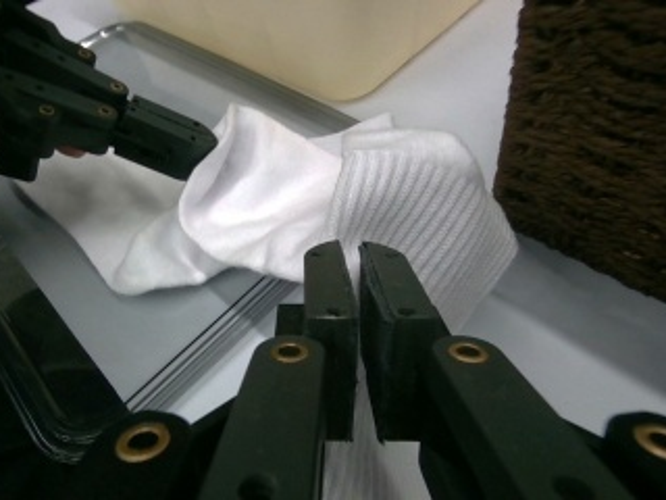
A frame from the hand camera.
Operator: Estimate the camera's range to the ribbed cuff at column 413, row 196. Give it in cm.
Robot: It's about 12.7 cm away.
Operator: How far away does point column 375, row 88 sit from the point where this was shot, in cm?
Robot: Point column 375, row 88 sits about 26.7 cm away.
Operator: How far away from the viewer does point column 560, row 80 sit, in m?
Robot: The depth is 0.138 m.
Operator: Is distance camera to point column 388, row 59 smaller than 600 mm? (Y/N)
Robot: Y.
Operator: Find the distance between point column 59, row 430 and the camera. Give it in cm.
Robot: The depth is 16.6 cm.
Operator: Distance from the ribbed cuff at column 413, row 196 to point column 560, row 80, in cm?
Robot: I get 5.9 cm.
